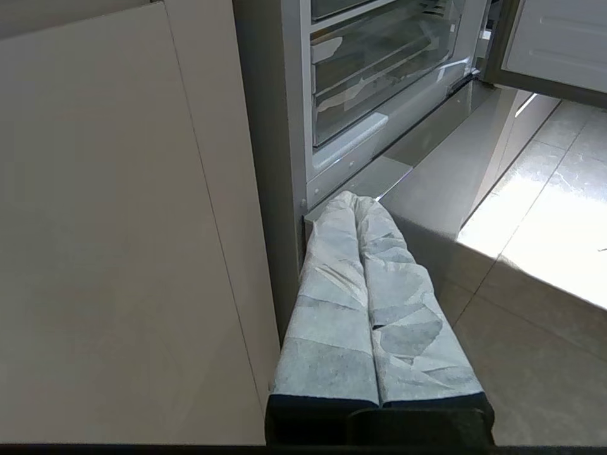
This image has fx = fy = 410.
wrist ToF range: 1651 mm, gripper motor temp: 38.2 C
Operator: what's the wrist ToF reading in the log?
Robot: The wrist ToF reads 1651 mm.
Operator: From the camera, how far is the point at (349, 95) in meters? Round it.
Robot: 0.61
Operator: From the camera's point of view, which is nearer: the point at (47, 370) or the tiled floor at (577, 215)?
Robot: point at (47, 370)
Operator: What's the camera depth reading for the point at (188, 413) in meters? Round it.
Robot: 0.63
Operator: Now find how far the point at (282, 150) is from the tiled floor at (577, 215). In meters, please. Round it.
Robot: 1.42
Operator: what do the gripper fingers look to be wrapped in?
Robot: They look wrapped in a wrinkled, whitish tape.
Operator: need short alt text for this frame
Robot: A gripper with two wrapped fingers points toward an open fridge or freezer above a tiled floor.
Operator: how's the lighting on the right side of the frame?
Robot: bright, with overexposed patches
